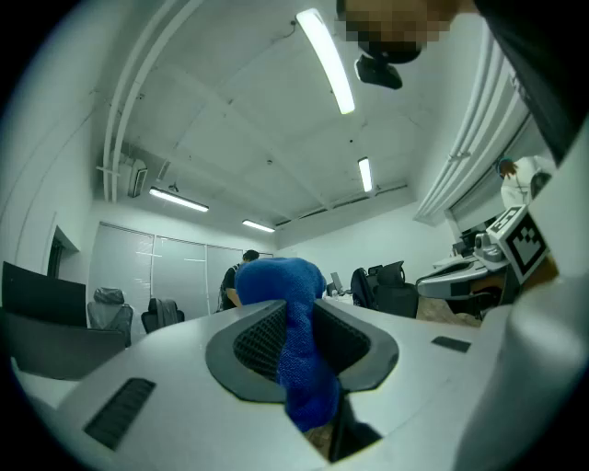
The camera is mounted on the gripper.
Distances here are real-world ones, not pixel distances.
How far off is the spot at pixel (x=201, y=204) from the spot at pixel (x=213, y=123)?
1.43 m
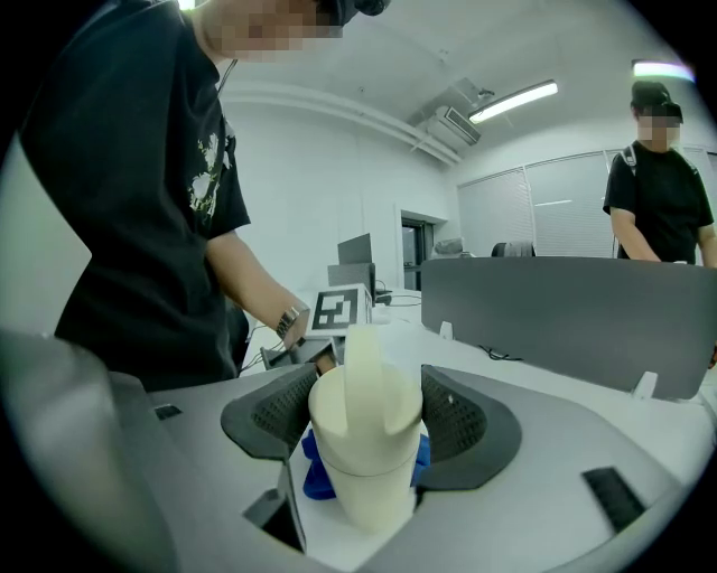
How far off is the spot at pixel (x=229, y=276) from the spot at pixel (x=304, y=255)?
1.51 m
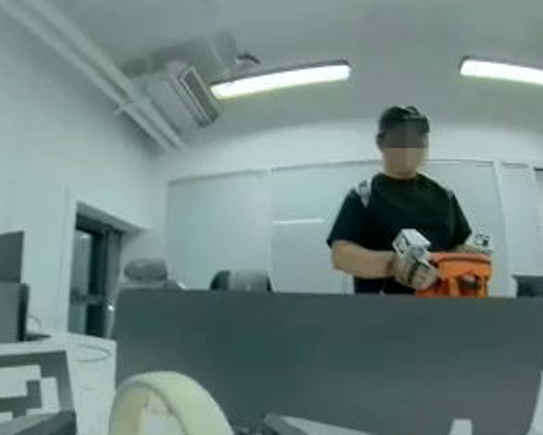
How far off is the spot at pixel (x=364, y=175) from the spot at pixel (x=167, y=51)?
2.24 m
